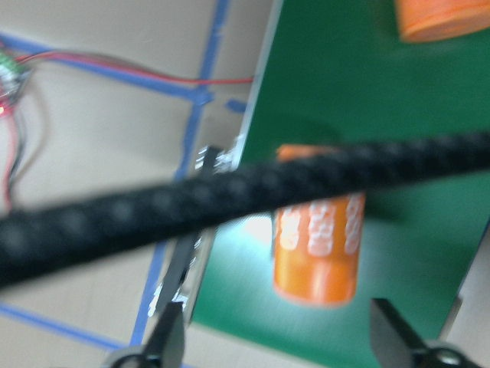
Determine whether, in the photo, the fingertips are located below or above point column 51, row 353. Above.
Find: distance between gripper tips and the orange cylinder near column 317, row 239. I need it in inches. 1.8 inches.
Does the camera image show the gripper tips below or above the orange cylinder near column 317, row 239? Below.
